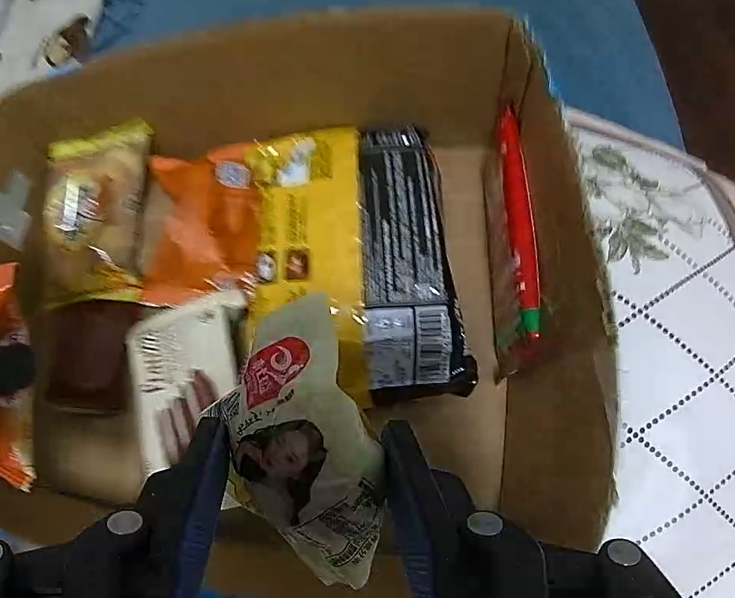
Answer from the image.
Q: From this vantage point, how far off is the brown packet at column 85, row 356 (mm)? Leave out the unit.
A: 246
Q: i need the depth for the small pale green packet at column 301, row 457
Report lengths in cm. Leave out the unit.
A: 8.9
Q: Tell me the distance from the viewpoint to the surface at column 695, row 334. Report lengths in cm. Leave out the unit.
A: 22.2
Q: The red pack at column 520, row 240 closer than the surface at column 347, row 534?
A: no
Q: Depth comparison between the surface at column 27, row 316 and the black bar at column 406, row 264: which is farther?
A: surface at column 27, row 316
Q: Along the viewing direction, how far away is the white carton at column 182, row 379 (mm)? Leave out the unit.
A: 224
